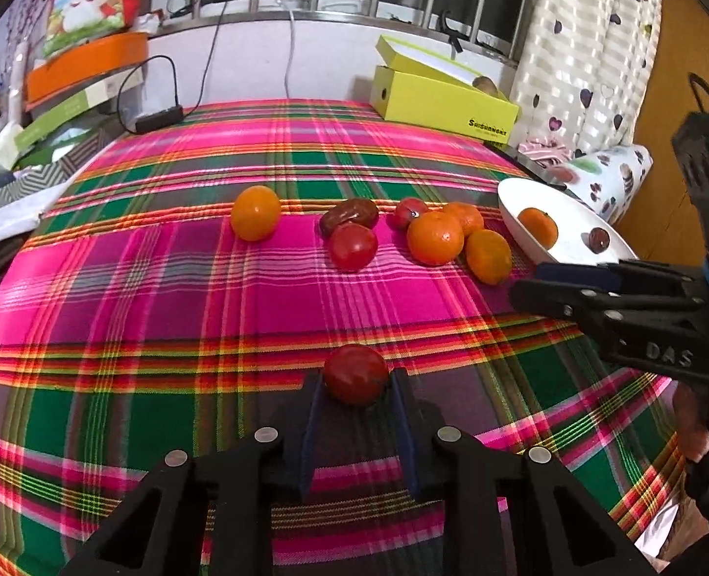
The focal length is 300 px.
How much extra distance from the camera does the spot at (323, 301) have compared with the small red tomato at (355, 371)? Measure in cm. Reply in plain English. The range offset of the spot at (323, 301) beyond the small red tomato at (355, 371) is 4.9 centimetres.
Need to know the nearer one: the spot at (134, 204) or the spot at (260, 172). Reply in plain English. Depth-wise, of the spot at (134, 204) and the spot at (260, 172), the nearer is the spot at (134, 204).
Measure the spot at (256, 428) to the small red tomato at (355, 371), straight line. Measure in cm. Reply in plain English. The distance separating the spot at (256, 428) and the small red tomato at (355, 371) is roughly 4.8 centimetres.
